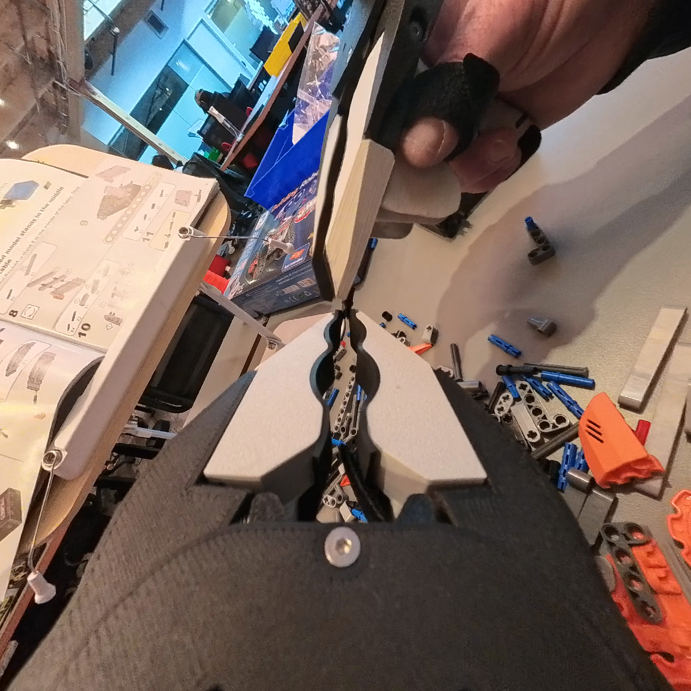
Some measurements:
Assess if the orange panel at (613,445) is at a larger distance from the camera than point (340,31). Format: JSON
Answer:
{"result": false}
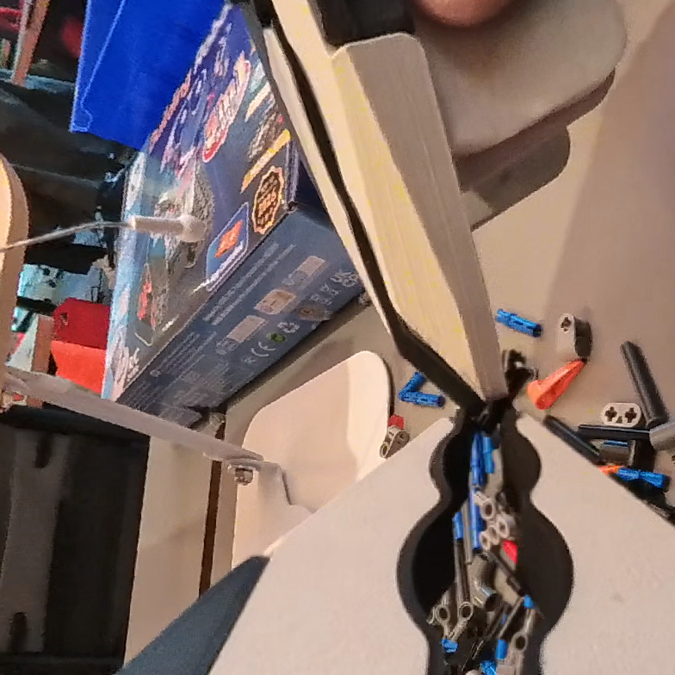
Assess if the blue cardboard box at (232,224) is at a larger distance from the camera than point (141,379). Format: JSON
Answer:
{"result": false}
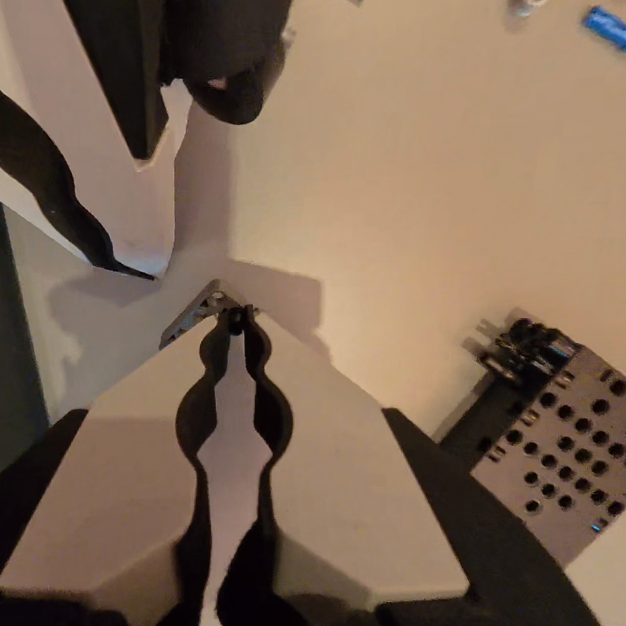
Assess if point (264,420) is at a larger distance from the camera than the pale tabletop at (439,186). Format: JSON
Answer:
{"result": false}
